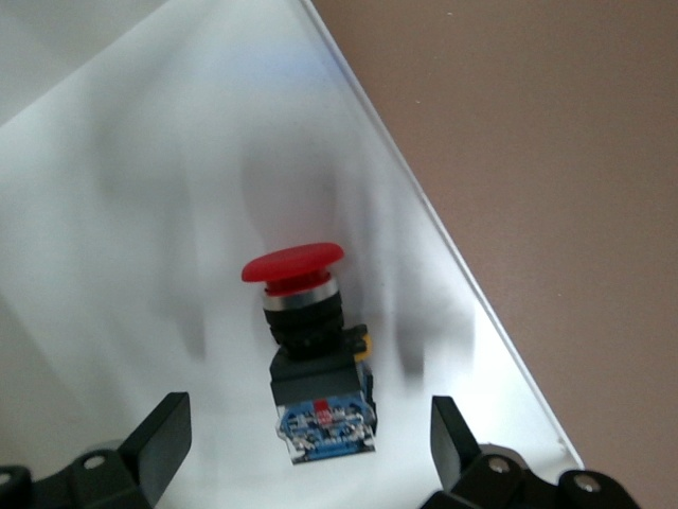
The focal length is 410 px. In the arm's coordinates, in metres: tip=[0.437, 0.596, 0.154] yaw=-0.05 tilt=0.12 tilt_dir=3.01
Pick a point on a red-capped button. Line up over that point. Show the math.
Red-capped button: pixel (307, 344)
Going straight down, the gripper lands at: (314, 405)
Gap right in the image ≈ 0.000 m
Gap up in the image ≈ 0.029 m
Image right, in the arm's axes = (cos(yaw), sin(yaw)) = (cos(-0.05), sin(-0.05)) = (0.999, -0.050)
Image up, in the arm's axes = (-sin(yaw), cos(yaw)) = (0.050, 0.999)
Move = gap right × image right + gap up × image up = 0.000 × (0.999, -0.050) + 0.029 × (0.050, 0.999) = (0.001, 0.029) m
Target = tip + move = (0.437, 0.596) + (0.001, 0.029) = (0.438, 0.625) m
Length of the move = √(0.001² + 0.029²) = 0.029 m
Lined up to begin with (within 0.02 m)? 0.029 ≥ 0.02, so no
